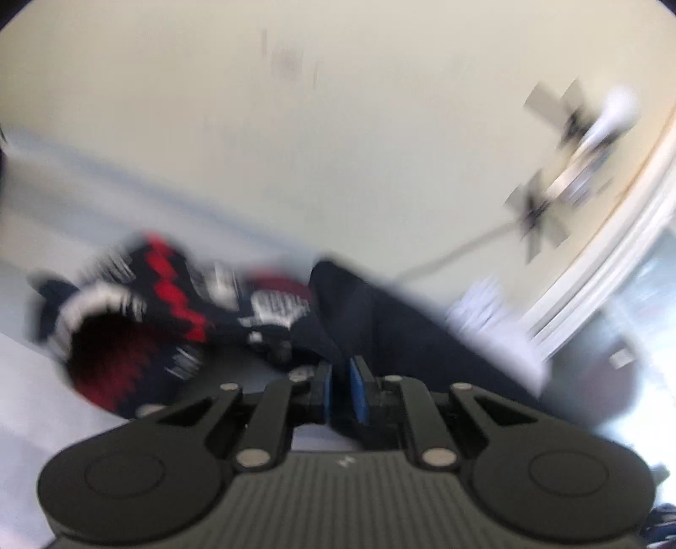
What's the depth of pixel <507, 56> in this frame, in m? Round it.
It's about 0.30 m away.

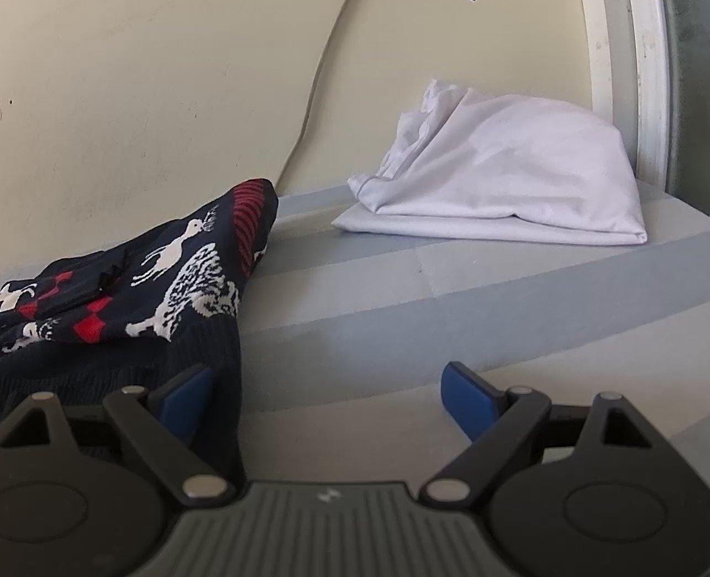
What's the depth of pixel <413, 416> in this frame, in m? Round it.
It's about 0.17 m away.

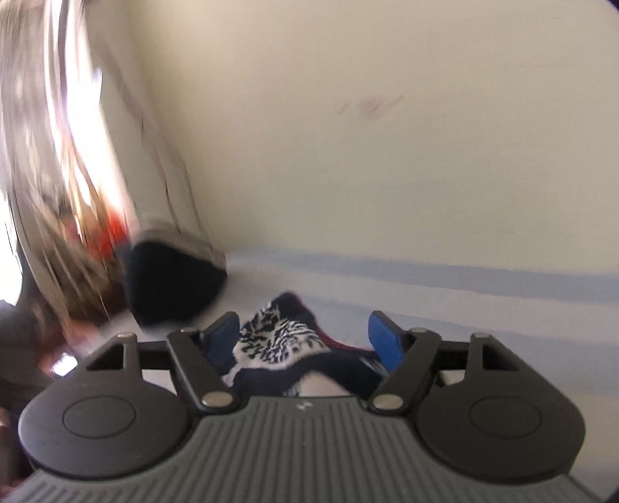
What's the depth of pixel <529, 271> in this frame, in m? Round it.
It's about 0.27 m away.

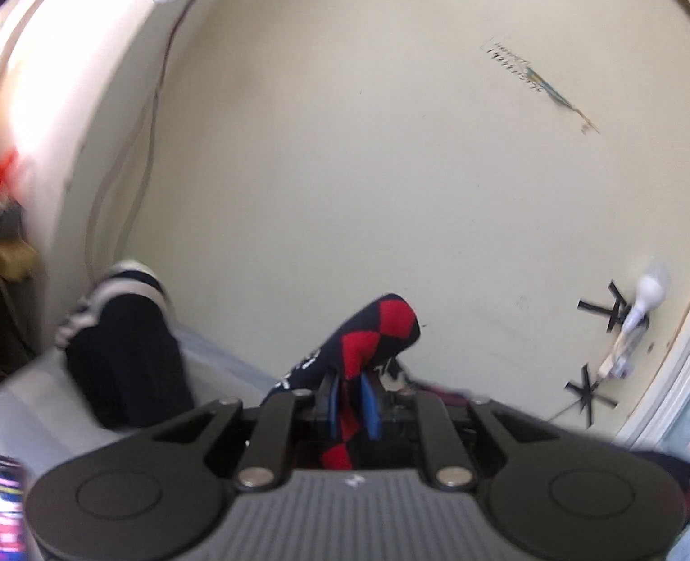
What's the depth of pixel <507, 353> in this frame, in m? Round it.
It's about 0.58 m away.

